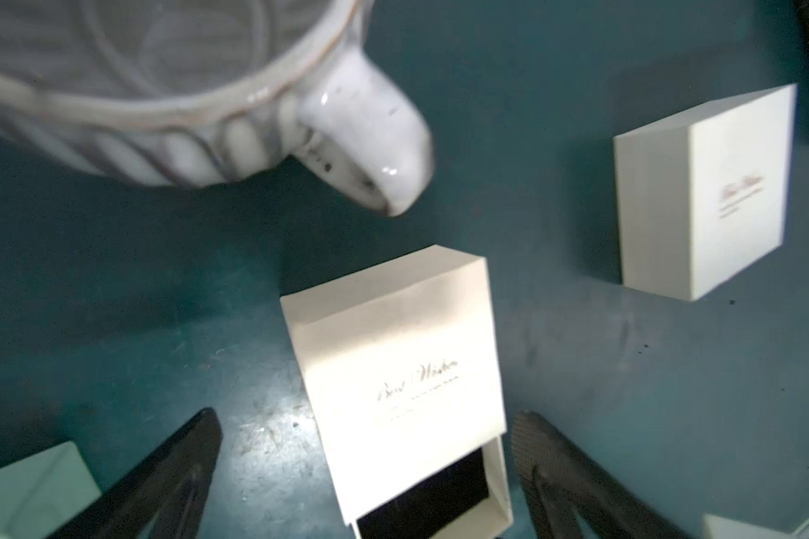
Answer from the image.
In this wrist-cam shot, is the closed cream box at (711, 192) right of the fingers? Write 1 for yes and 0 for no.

1

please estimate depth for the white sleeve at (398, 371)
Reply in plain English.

The distance from the camera to the white sleeve at (398, 371) is 10.9 centimetres.

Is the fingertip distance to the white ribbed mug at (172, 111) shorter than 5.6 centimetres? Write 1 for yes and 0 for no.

0

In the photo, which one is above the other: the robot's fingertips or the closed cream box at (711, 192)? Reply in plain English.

The closed cream box at (711, 192) appears above the robot's fingertips in the photo.

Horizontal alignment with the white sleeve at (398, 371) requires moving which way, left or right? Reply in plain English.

With the gripper as reference, the white sleeve at (398, 371) sits to the right.

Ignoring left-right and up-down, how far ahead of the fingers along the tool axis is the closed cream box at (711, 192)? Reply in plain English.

The forward distance from the fingertips along the gripper's axis to the closed cream box at (711, 192) is 9.0 centimetres.

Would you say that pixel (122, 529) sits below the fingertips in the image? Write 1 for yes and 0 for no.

1.

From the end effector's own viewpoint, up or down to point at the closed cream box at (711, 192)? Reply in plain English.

To be aimed dead at the closed cream box at (711, 192), I should move in my camera view up.

